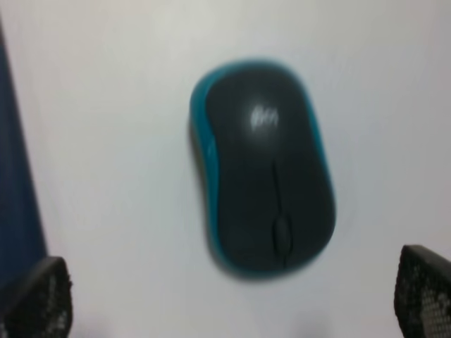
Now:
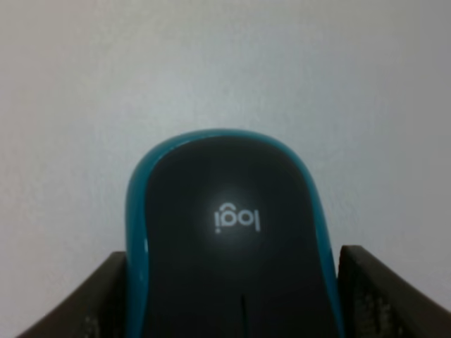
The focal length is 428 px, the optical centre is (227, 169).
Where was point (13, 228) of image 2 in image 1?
[120, 125]
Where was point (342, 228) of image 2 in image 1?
[332, 139]
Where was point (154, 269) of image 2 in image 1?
[217, 152]
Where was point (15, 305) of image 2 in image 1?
[125, 173]
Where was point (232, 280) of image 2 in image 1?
[261, 161]
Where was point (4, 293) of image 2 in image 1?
[118, 165]
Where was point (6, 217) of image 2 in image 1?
[116, 118]
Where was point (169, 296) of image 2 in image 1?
[225, 167]
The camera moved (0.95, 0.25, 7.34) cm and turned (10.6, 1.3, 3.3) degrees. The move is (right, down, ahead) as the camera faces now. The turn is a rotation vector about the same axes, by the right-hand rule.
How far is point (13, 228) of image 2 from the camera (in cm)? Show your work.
Match in image 1: (120, 125)
Lens distortion: small
With the camera's turn undone = (120, 125) rotated by (-10.6, -1.3, -3.3) degrees = (110, 211)
Shift in x = 110 - 13 = 97 px
Pixels from centre = 110 - 227 = -117 px
Depth = (focal length * move right - pixels from centre * move ahead) / shift = (428 * 0.95 - (-117) * 7.34) / 97 = (406.6 - (-858.78)) / 97 = 1265.38 / 97 = 13.0 cm
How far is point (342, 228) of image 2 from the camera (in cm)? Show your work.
Match in image 1: (332, 139)
Lens distortion: small
With the camera's turn undone = (332, 139) rotated by (-10.6, -1.3, -3.3) degrees = (322, 213)
Shift in x = 322 - 342 = -20 px
Pixels from centre = 322 - 227 = 95 px
Depth = (focal length * move right - pixels from centre * move ahead) / shift = (428 * 0.95 - 95 * 7.34) / (-20) = (406.6 - 697.3) / (-20) = -290.7 / (-20) = 14.5 cm
